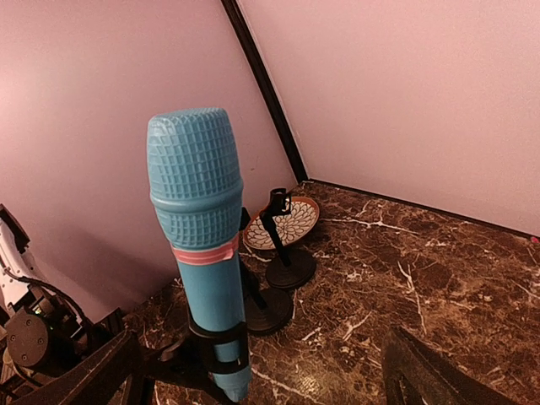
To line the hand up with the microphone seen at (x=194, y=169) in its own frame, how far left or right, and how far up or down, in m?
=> Move the gripper 0.028 m to the left and 0.051 m up.
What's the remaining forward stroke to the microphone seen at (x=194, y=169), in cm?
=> 4.5 cm ahead.
